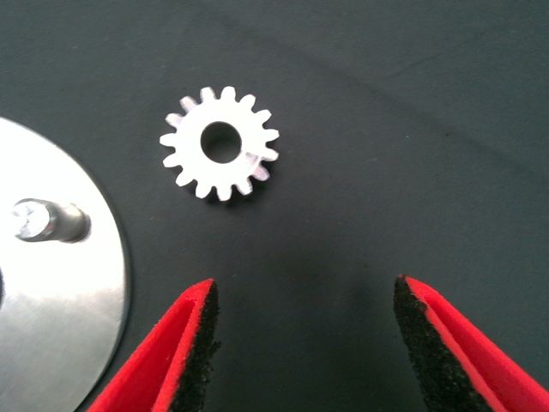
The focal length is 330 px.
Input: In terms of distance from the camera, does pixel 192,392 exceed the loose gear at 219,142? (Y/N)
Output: N
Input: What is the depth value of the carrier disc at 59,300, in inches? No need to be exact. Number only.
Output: 5
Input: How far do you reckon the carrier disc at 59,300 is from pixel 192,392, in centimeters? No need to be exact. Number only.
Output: 9
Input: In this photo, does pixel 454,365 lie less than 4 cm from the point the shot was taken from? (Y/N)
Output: N
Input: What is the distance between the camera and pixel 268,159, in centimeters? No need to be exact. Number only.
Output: 12
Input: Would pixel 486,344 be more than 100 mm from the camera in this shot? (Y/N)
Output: N
